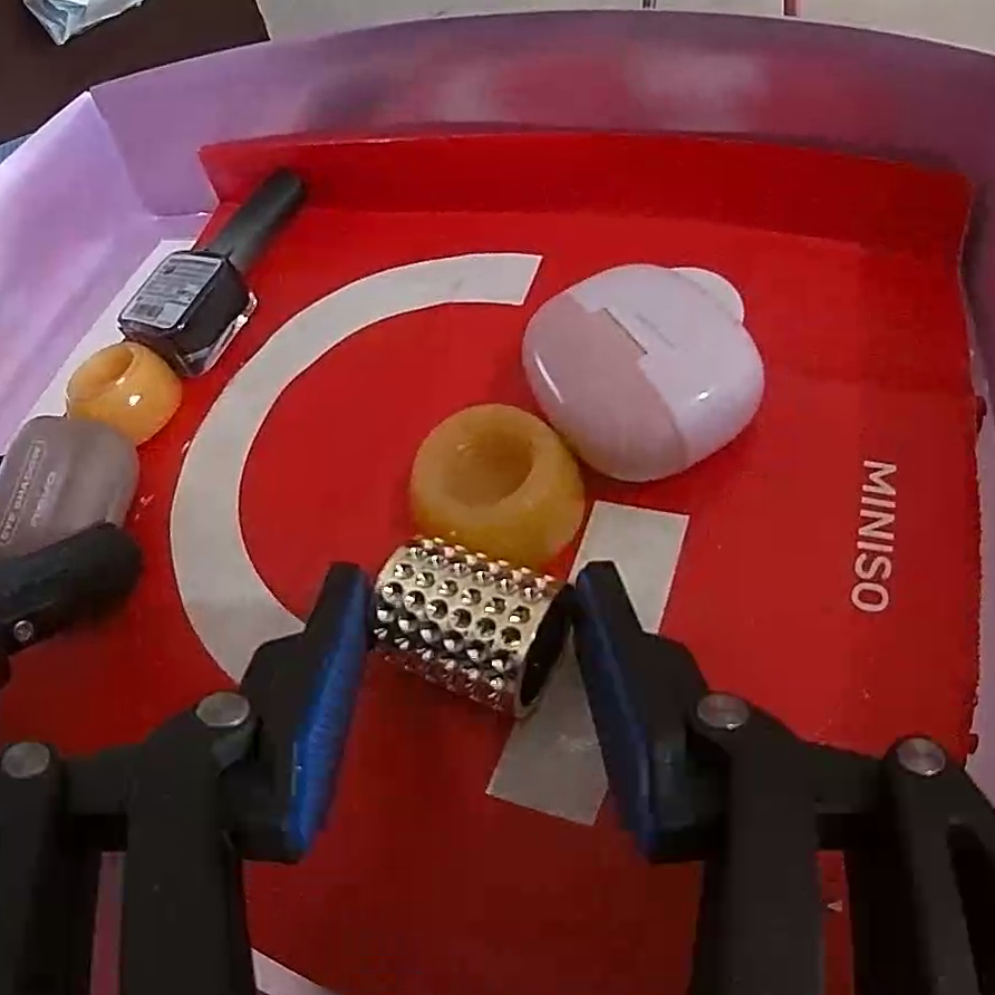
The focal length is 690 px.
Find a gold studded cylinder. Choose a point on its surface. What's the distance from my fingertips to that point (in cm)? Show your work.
Where the fingertips would meet: at (475, 602), depth ≈ 12.9 cm
Gold studded cylinder: at (467, 621), depth ≈ 10.9 cm
Ahead = object depth − fingertip depth = 10.9 − 12.9 = -2.0 cm
Right of the fingertips ≈ -0.1 cm
Down from the fingertips ≈ -0.2 cm
Distance = √(ahead² + right² + down²) = √((-2.0)² + (-0.1)² + (-0.2)²) = 2.0 cm
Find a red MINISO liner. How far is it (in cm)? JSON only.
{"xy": [857, 349], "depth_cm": 14.8}
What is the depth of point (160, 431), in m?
0.184
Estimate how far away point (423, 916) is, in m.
0.095
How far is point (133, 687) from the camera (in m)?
0.134
